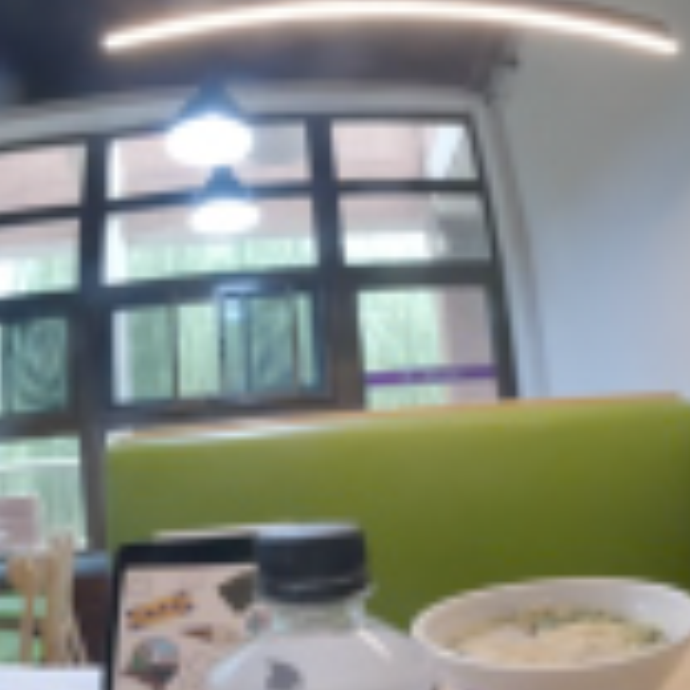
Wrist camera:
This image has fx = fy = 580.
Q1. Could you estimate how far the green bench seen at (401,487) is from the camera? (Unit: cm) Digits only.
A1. 111

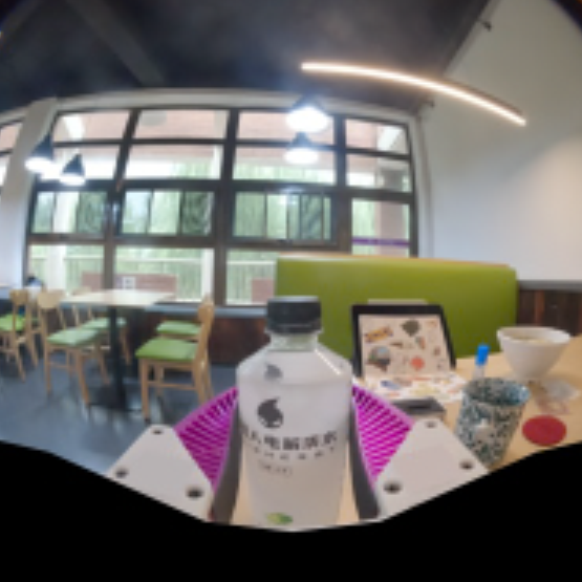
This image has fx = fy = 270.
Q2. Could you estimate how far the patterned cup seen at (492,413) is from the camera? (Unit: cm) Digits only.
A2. 19

